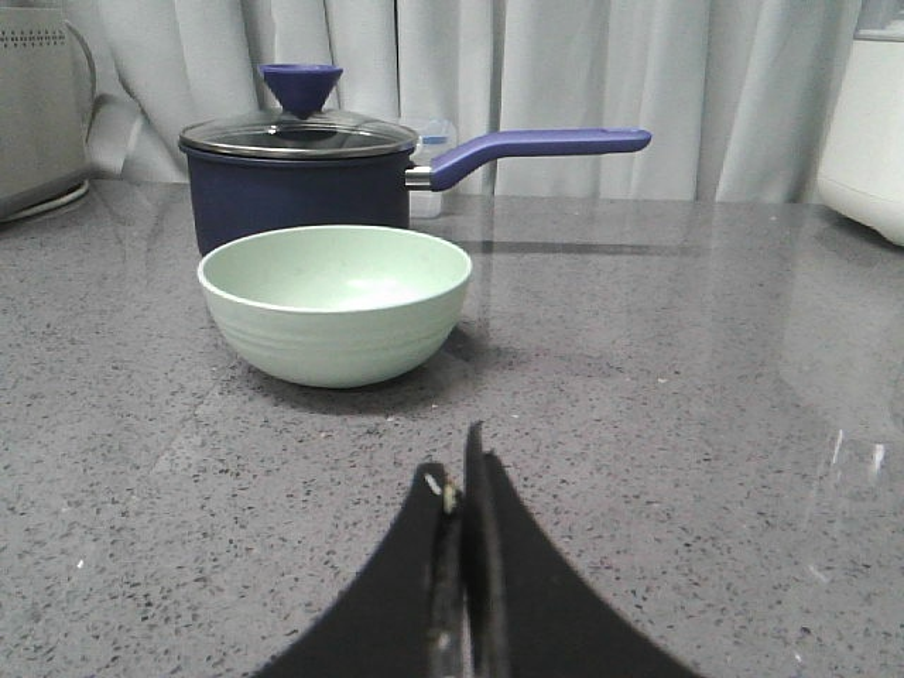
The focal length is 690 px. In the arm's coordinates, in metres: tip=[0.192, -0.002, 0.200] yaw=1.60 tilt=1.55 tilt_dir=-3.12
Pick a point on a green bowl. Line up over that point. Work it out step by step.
Green bowl: at (343, 318)
Where the gripper would land: below the picture
Gap right in the picture ≈ -0.048 m
Gap up in the picture ≈ 0.173 m
Picture right, in the arm's axes = (cos(yaw), sin(yaw)) = (cos(1.60), sin(1.60)) = (-0.029, 1.000)
Picture up, in the arm's axes = (-sin(yaw), cos(yaw)) = (-1.000, -0.029)
Move = gap right · picture right + gap up · picture up = -0.048 · (-0.029, 1.000) + 0.173 · (-1.000, -0.029) = (-0.172, -0.053) m
Target = tip + move = (0.192, -0.002) + (-0.172, -0.053) = (0.020, -0.055) m
Length of the move = √((-0.172)² + (-0.053)²) = 0.180 m
Lined up before moving (within 0.02 m)? 0.180 ≥ 0.02, so no
